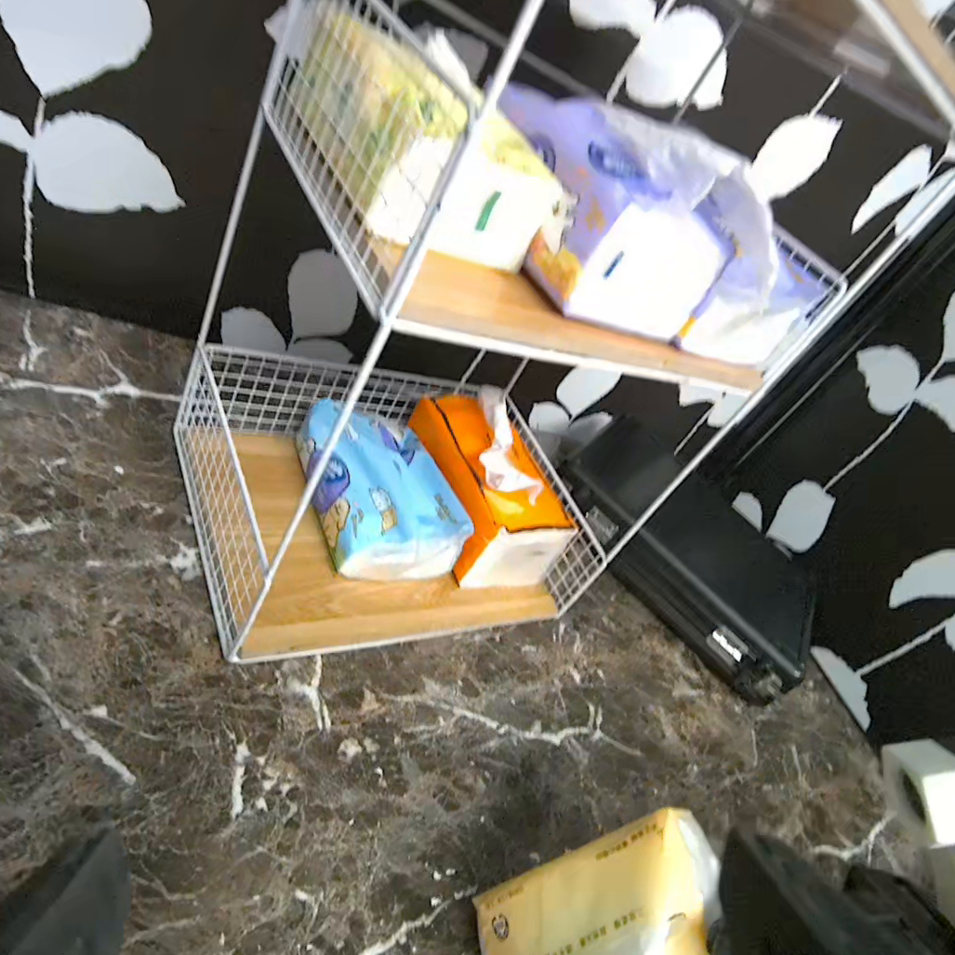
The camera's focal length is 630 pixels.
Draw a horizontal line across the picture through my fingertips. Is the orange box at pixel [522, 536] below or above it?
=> above
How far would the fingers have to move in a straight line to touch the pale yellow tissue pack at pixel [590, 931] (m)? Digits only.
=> 0.26
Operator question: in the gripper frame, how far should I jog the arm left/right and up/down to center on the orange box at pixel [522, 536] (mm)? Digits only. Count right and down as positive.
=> [+68, +149]
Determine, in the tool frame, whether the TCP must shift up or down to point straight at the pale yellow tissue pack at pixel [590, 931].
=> down
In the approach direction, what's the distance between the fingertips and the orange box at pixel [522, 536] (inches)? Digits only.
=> 14
